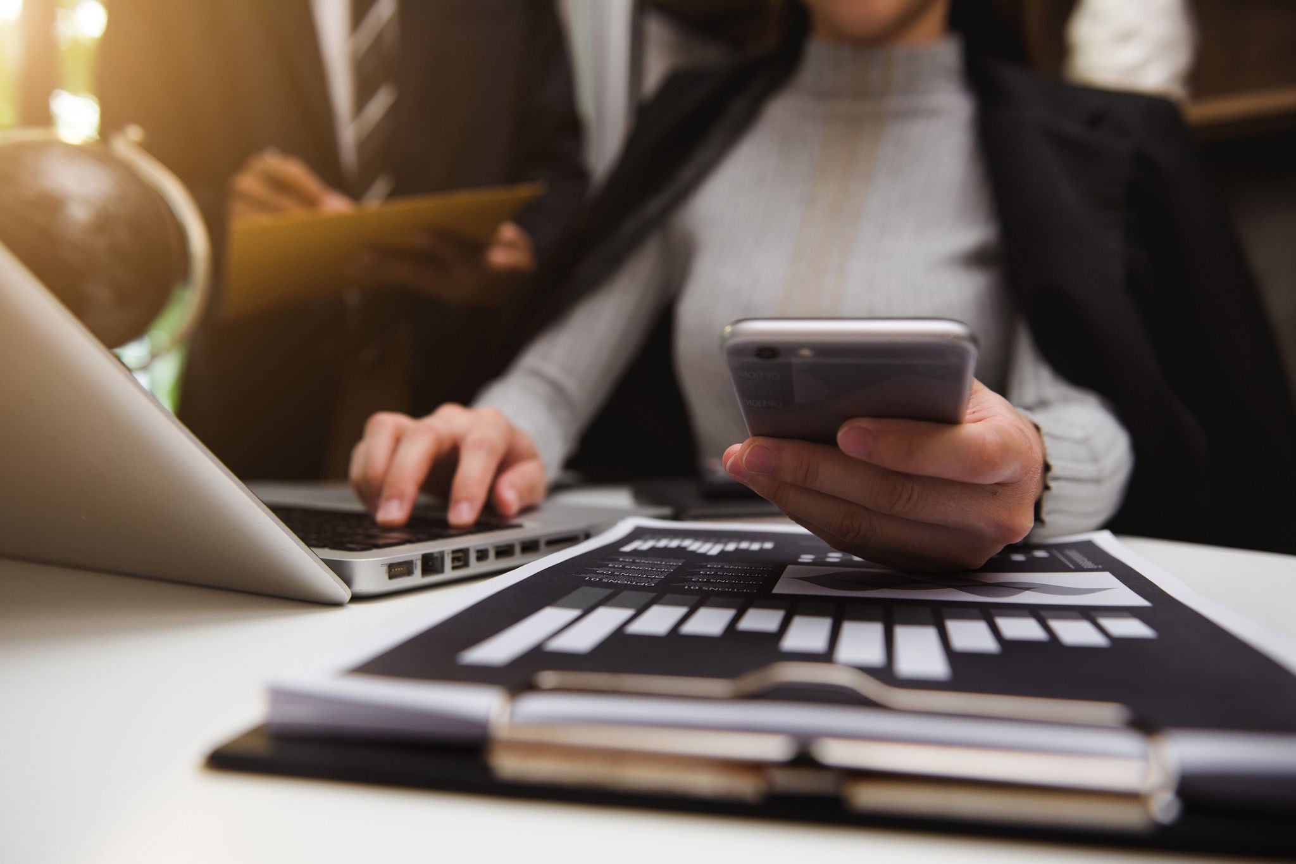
ok so the silver smartphone near (848, 371) and the laptop keyboard near (373, 533), which one is further away from the camera in this shot
Reply in plain English.
It would be the laptop keyboard.
